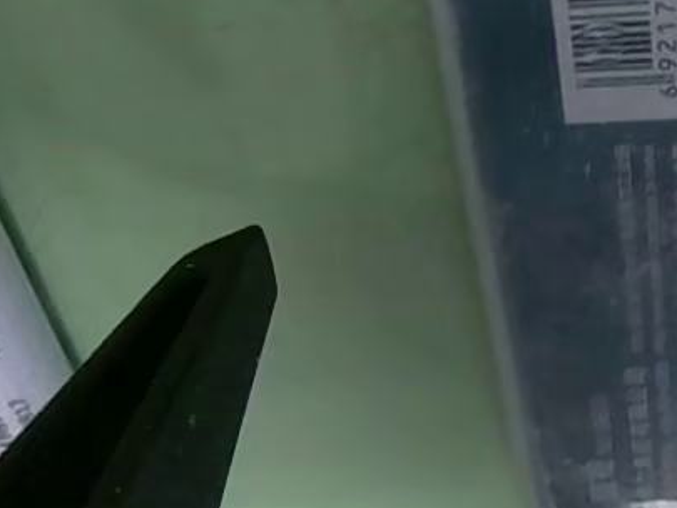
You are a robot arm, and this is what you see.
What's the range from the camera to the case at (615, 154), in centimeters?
approx. 11.0 centimeters
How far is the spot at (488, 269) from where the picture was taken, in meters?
approx. 0.126 meters
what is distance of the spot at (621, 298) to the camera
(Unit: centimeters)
approx. 12.1 centimeters
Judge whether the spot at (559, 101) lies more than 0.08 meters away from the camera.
yes
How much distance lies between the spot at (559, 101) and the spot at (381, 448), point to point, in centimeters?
approx. 7.1 centimeters
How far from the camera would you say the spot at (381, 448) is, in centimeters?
approx. 16.2 centimeters
